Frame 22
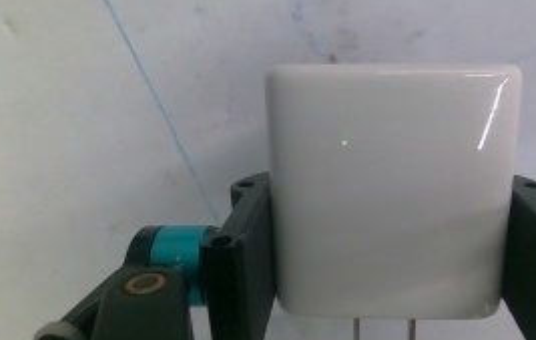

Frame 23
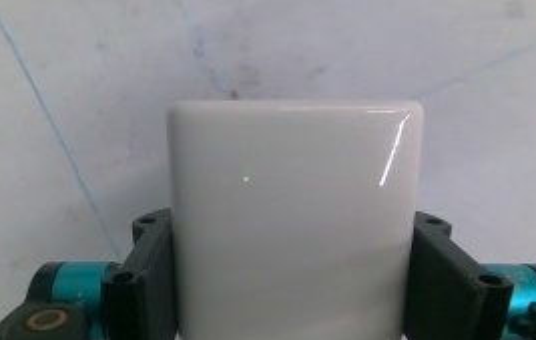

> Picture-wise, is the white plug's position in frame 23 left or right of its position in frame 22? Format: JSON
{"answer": "left"}
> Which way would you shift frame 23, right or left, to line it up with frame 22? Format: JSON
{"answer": "right"}
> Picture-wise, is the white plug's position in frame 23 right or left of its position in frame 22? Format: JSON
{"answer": "left"}
